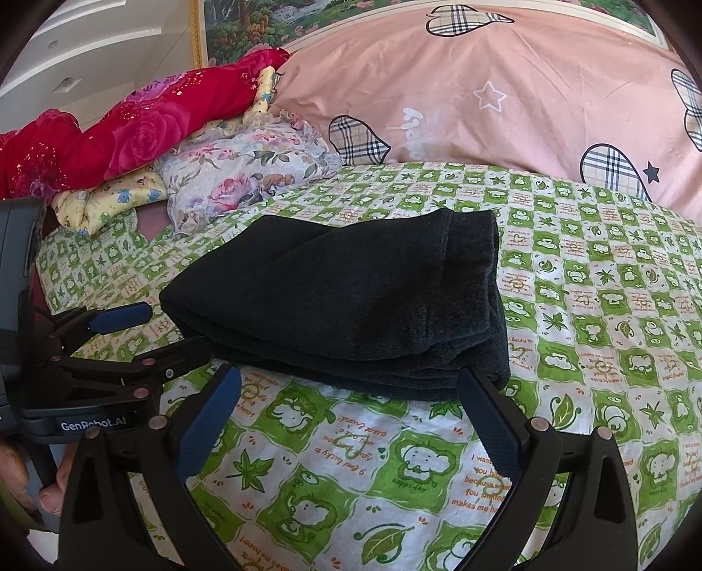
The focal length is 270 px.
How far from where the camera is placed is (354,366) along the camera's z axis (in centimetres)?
14.4

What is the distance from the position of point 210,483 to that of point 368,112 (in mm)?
621

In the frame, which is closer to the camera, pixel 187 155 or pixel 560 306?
pixel 560 306

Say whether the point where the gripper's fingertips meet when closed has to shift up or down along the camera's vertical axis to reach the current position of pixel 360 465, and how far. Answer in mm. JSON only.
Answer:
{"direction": "down", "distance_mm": 56}

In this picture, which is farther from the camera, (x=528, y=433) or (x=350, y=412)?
(x=350, y=412)

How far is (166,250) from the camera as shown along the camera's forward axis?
0.424 metres

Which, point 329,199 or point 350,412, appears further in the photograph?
point 329,199

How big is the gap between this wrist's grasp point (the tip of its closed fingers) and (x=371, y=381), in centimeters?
3.1

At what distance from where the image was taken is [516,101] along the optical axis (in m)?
0.316

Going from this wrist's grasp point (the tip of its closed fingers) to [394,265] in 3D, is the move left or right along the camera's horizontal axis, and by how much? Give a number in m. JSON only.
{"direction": "right", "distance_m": 0.025}

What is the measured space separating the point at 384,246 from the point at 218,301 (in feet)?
0.374

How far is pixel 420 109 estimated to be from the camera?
1.379 feet

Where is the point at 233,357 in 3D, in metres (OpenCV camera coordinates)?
(-0.087, 0.051, 0.185)

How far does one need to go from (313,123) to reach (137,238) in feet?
1.691

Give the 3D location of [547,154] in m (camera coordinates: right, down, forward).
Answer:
(0.355, -0.241, 0.337)

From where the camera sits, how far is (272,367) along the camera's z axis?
179mm

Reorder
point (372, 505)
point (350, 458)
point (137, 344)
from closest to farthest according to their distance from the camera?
point (372, 505), point (350, 458), point (137, 344)

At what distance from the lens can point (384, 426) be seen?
140 millimetres

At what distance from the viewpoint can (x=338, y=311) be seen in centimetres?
14.6

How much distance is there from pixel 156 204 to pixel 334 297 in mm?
597

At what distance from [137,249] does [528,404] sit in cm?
69.0

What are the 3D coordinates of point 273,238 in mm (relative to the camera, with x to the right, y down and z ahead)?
(-65, -45, 227)

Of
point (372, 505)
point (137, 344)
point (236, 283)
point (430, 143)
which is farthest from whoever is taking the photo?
point (430, 143)

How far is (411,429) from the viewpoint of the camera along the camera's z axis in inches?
5.36

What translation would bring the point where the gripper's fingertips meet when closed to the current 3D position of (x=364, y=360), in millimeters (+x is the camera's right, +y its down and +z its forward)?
(8, 2, 13)

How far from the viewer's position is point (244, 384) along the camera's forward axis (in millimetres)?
173

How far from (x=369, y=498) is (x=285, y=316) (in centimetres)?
11.0
